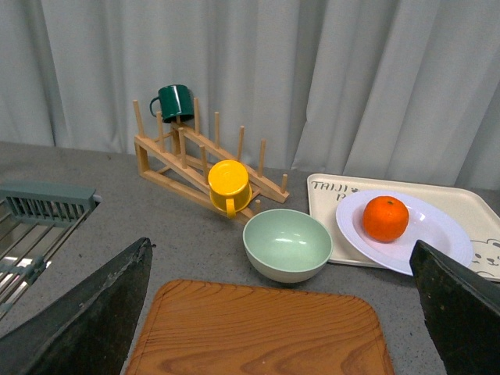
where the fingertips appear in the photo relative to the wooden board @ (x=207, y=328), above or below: Above.
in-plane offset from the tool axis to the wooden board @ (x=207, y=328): Left 63 millimetres; down 276 millimetres.
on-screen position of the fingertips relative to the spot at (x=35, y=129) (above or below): Below.
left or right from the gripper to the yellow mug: Left.
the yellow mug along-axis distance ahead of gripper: 381 millimetres.
